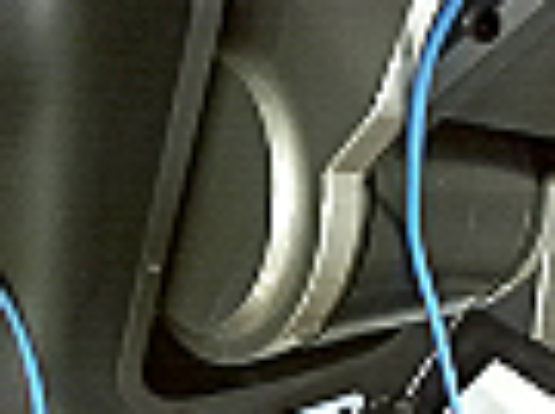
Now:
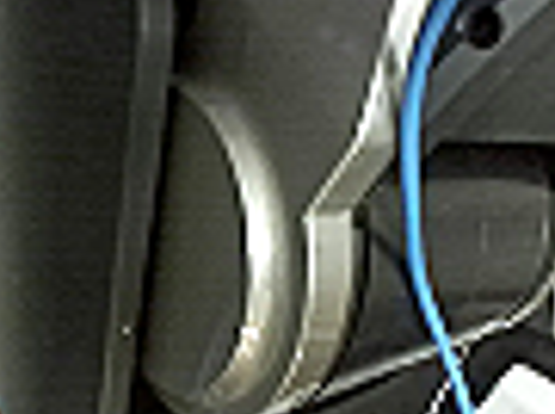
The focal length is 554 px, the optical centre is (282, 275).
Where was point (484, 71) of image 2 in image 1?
[484, 60]
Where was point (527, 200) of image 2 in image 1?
[512, 186]
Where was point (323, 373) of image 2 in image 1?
[325, 316]
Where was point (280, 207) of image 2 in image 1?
[303, 164]
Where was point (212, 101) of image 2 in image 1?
[249, 71]
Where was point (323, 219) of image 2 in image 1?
[339, 176]
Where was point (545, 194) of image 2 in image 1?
[530, 183]
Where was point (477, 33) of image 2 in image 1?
[481, 28]
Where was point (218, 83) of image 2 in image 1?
[256, 55]
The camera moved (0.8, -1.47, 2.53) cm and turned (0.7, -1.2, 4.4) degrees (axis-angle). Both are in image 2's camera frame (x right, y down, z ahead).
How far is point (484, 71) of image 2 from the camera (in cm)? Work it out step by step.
Match in image 1: (484, 60)
Lens distortion: small
With the camera's turn undone = (484, 60) rotated by (-0.7, 1.2, -4.4) degrees = (479, 51)
Parallax in y = 51 - 71 = -20 px
Pixels from centre = 51 - 275 = -224 px
Depth = (focal length * move down - pixels from centre * move ahead) / parallax = (554 * (-1.47) - (-224) * 2.53) / (-20) = (-814.38 - (-566.72)) / (-20) = -247.66 / (-20) = 12.4 cm
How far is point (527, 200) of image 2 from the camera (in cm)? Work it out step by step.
Match in image 1: (512, 186)
Lens distortion: small
With the camera's turn undone = (512, 186) rotated by (-0.7, 1.2, -4.4) degrees = (518, 174)
Parallax in y = 174 - 200 = -26 px
Pixels from centre = 174 - 275 = -101 px
Depth = (focal length * move down - pixels from centre * move ahead) / parallax = (554 * (-1.47) - (-101) * 2.53) / (-26) = (-814.38 - (-255.53)) / (-26) = -558.85 / (-26) = 21.5 cm
